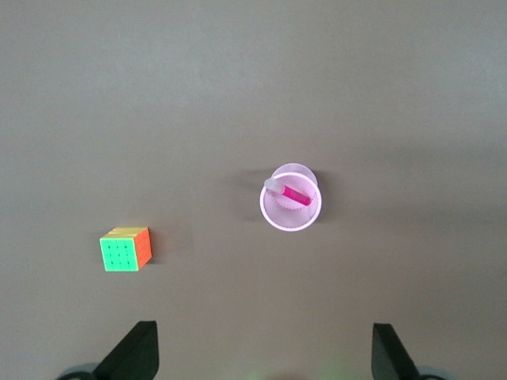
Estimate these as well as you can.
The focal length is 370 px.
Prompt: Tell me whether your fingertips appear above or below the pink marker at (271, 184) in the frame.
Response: Below.

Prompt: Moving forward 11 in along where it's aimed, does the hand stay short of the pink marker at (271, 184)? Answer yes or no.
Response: yes

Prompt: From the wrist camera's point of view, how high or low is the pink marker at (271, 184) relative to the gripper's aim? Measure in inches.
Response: 2.5 in up.

